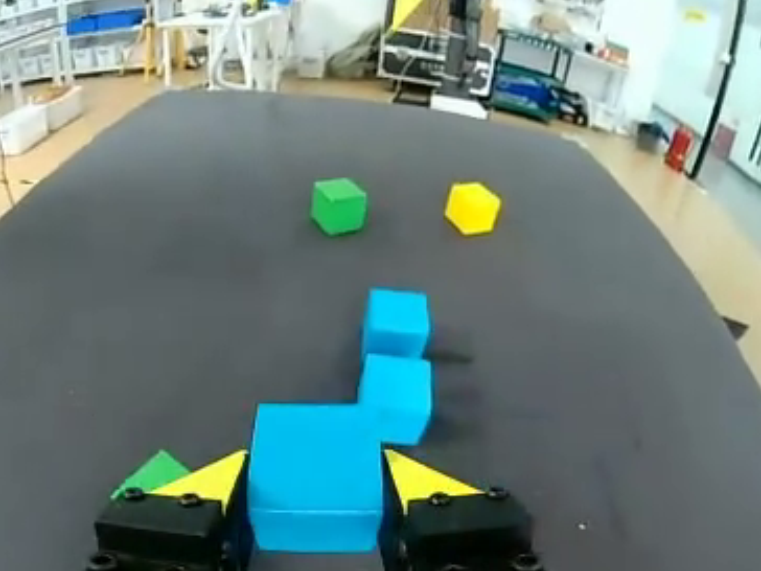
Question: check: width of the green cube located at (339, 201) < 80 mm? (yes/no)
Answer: yes

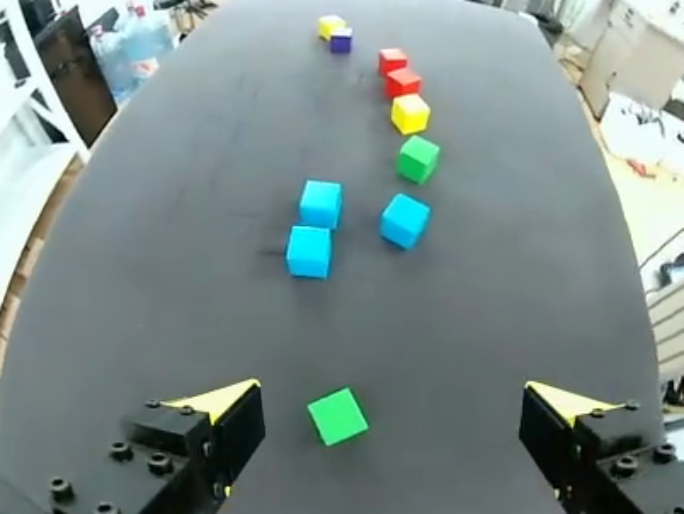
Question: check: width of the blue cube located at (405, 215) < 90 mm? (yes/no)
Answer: yes

